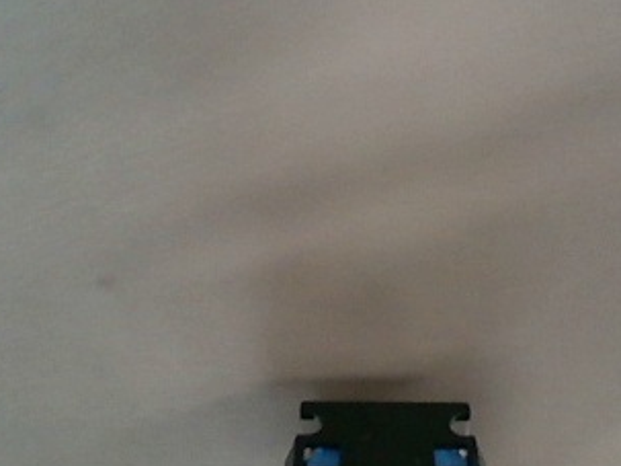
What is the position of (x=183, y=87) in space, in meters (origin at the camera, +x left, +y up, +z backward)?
(0.020, 0.024, -0.134)

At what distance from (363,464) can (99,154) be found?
2.70 inches

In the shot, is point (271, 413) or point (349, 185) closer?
point (349, 185)

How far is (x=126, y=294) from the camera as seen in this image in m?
0.154

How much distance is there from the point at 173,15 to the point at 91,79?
0.056 ft

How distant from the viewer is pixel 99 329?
15.8 cm

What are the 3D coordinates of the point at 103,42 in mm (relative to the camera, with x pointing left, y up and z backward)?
(32, 30, -130)

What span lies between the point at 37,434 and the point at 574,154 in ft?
0.393

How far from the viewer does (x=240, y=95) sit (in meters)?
0.135

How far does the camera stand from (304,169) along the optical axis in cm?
14.2

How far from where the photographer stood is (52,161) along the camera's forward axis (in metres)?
0.140

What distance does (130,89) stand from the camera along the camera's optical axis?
0.134m

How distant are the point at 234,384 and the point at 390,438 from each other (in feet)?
0.126

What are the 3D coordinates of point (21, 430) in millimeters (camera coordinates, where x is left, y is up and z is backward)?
(57, -39, -169)

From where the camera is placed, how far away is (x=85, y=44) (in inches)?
5.13

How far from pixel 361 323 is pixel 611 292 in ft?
0.170

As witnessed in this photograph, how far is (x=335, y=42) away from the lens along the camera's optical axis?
130mm

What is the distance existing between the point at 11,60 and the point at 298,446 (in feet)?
0.256

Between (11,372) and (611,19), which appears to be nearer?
(611,19)

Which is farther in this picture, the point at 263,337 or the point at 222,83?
the point at 263,337

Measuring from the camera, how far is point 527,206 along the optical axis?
0.480 feet
